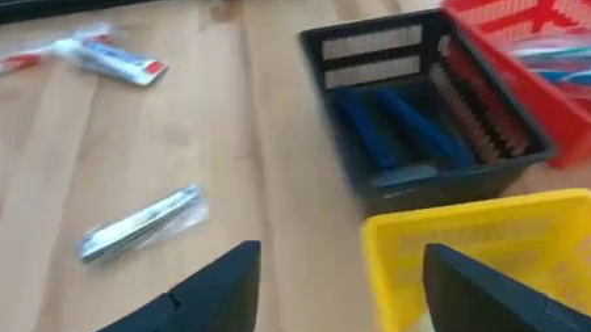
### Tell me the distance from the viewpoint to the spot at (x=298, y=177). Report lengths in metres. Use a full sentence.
From where the picture was taken, the spot at (x=298, y=177) is about 0.292 metres away.

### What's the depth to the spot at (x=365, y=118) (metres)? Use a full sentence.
The spot at (x=365, y=118) has a depth from the camera of 0.308 metres.

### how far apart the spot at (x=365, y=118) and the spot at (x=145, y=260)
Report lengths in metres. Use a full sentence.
The real-world distance between the spot at (x=365, y=118) and the spot at (x=145, y=260) is approximately 0.176 metres.

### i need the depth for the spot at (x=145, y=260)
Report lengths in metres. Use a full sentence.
The z-distance from the camera to the spot at (x=145, y=260) is 0.260 metres.

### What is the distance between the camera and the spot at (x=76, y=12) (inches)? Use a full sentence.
The range from the camera to the spot at (x=76, y=12) is 18.8 inches.

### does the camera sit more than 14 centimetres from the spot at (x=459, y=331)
No

